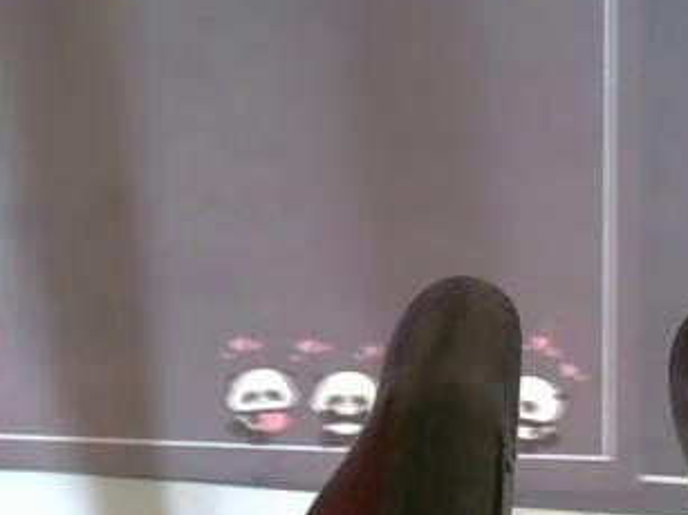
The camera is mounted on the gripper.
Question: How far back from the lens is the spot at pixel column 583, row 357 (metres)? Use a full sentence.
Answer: The spot at pixel column 583, row 357 lies at roughly 0.67 metres from the camera.

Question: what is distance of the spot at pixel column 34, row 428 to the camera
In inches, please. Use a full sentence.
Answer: Along the camera's viewing axis, the spot at pixel column 34, row 428 is 29 inches out.

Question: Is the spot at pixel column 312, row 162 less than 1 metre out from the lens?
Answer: Yes

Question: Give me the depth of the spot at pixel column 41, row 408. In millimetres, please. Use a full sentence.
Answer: Along the camera's viewing axis, the spot at pixel column 41, row 408 is 727 millimetres out.

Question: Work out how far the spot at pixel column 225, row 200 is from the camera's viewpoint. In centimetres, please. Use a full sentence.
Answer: The spot at pixel column 225, row 200 appears at a camera distance of 74 centimetres.

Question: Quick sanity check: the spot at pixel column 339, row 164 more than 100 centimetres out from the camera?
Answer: No

